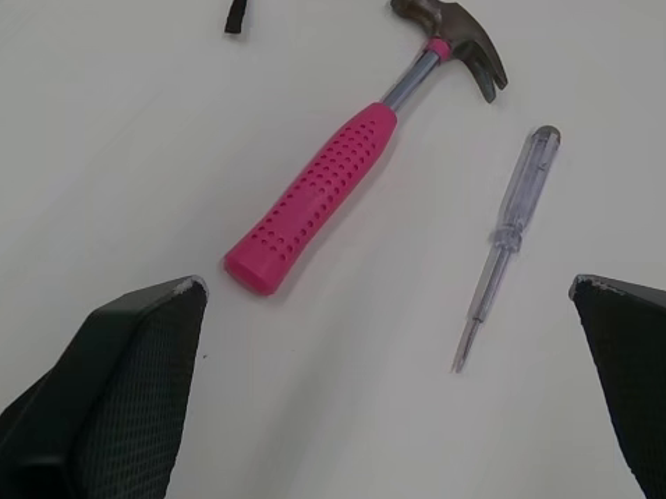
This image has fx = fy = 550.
**How far away from the viewer does point (358, 64) sit in cm? Format: JSON**
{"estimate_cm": 26.7}

**At what distance from the camera does point (16, 233) appear in cm? Format: JSON**
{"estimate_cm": 20.7}

**Which sits further from the lens, point (658, 353) or point (257, 237)? Format: JSON**
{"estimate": "point (257, 237)"}

**How far do you reckon point (81, 344) is from point (358, 64) in cm? Format: JSON**
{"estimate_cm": 22.8}

**depth check: point (81, 344) beyond point (296, 385)? Format: JSON**
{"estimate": false}

**Where along the depth axis is point (318, 276), counting from the camera in cm? Format: JSON**
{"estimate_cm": 22.8}

**Determine the distance from point (318, 276) to point (16, 233). [cm] Format: JSON**
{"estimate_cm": 11.6}

